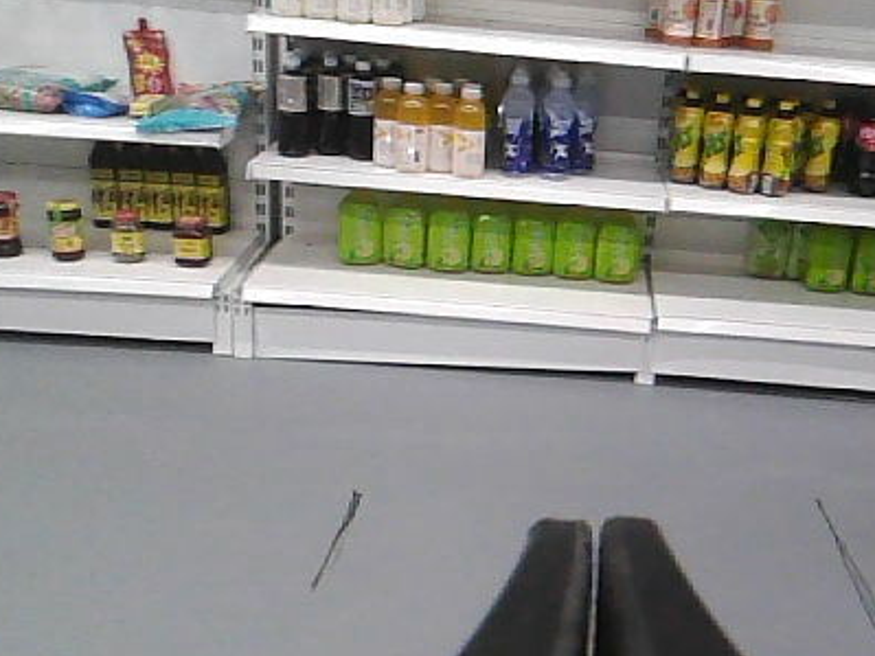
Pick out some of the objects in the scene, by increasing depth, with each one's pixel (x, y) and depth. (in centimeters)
- yellow bottle: [470, 112]; 231.7 cm
- yellow bottle: [441, 102]; 232.5 cm
- yellow bottle: [389, 91]; 233.4 cm
- yellow bottle: [408, 150]; 235.2 cm
- small glass jar: [64, 216]; 239.7 cm
- small glass jar: [128, 235]; 244.9 cm
- small glass jar: [191, 233]; 245.3 cm
- white metal shelf: [630, 183]; 245.6 cm
- white metal shelf: [303, 268]; 253.2 cm

